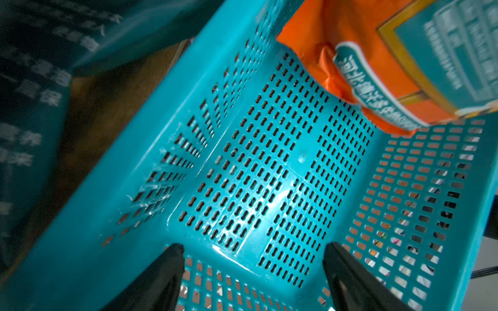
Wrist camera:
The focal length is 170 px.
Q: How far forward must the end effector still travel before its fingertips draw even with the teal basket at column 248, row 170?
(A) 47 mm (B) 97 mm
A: (B)
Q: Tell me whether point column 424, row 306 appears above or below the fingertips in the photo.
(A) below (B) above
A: (A)
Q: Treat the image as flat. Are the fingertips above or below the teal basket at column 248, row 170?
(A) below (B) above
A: (A)
